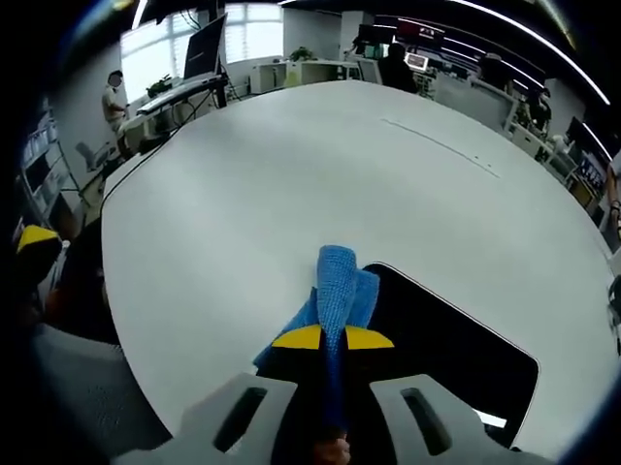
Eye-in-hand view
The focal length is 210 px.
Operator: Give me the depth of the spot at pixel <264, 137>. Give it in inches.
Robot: 12.6 in
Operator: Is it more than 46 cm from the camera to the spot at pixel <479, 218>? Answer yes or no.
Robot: No
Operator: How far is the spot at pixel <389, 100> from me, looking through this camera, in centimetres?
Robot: 57.5 cm
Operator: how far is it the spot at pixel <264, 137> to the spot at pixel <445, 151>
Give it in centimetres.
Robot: 34.5 cm
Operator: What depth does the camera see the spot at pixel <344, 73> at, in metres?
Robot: 3.313 m
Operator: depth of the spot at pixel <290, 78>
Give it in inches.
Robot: 115.6 in
